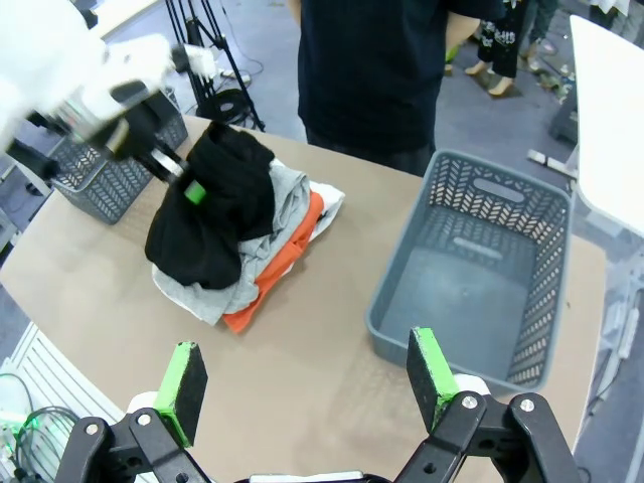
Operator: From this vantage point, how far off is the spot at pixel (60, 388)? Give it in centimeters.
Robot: Around 64.0 centimeters.
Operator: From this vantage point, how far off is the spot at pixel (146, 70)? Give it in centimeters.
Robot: Around 25.2 centimeters.
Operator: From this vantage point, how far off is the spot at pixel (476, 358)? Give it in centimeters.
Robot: Around 47.6 centimeters.
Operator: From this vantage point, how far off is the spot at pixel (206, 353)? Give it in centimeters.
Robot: Around 52.1 centimeters.
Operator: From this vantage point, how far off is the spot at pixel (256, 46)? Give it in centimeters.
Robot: Around 258.7 centimeters.
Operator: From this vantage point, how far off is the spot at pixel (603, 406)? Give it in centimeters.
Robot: Around 113.0 centimeters.
